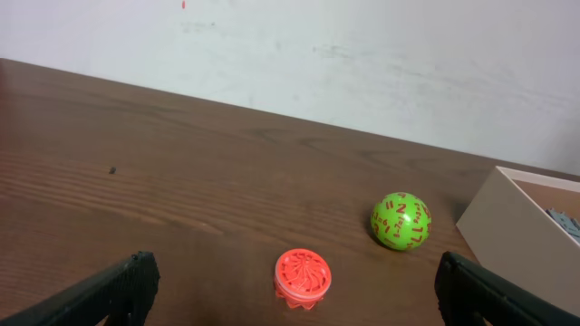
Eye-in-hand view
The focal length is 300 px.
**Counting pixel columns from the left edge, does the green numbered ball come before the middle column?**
No

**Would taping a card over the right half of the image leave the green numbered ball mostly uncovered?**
No

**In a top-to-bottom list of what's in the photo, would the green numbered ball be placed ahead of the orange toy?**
Yes

